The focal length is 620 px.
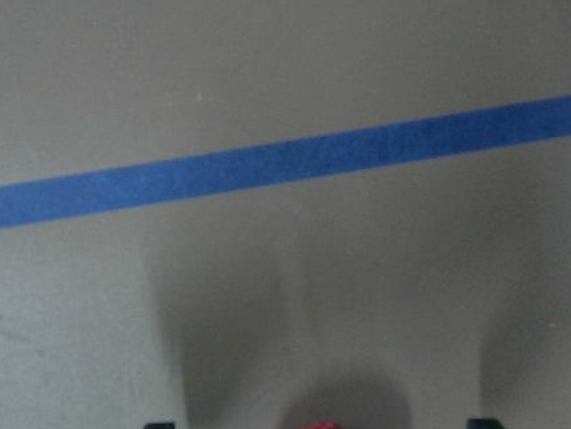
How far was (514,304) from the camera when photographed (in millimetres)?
164

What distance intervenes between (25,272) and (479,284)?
0.377ft

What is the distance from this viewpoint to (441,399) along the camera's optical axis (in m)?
0.166

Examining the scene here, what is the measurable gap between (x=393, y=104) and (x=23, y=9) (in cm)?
8.9

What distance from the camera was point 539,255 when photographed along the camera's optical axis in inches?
6.38

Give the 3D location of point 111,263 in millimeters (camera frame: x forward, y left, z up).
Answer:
(152, 43, -12)

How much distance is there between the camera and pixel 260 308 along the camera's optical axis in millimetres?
157

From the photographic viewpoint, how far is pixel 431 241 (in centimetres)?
15.9

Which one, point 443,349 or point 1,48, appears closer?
point 1,48

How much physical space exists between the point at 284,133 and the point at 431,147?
1.45 inches

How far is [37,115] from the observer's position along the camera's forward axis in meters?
0.144

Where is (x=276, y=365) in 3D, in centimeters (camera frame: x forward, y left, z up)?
(16.1, 0.2, -3.9)

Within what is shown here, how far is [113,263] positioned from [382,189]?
0.227ft

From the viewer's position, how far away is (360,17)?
148 millimetres

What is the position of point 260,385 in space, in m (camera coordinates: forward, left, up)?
(0.161, 0.007, -0.045)

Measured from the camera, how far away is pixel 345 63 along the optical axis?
149mm

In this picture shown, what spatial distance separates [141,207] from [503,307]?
9.7cm

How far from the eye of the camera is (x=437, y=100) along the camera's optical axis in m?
0.153

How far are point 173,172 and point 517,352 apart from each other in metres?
0.102
